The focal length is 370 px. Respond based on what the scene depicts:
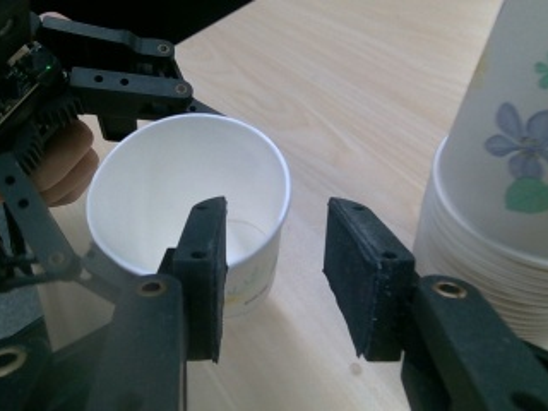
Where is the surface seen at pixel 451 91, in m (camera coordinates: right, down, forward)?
(0.143, -0.092, 0.312)

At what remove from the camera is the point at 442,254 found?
152 millimetres

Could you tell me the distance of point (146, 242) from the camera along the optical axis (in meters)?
0.158

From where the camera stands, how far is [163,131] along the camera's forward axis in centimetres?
14.8

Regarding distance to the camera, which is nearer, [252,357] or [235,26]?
[252,357]

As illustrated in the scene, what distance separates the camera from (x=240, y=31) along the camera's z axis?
438 mm

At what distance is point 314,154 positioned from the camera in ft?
0.985

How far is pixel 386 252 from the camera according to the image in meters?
0.079

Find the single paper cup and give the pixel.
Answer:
(182,206)

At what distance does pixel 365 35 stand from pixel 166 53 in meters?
0.278

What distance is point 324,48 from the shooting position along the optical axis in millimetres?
383

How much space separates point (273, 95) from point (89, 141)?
211 millimetres

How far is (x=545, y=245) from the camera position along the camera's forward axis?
113 millimetres

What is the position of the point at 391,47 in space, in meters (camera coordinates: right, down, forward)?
(0.111, -0.151, 0.362)

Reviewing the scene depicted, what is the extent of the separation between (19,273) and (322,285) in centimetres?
16.6

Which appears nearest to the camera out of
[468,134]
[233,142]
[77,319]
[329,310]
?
[468,134]

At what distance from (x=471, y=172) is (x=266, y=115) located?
0.793 ft

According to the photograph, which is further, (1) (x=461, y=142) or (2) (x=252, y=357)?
(2) (x=252, y=357)
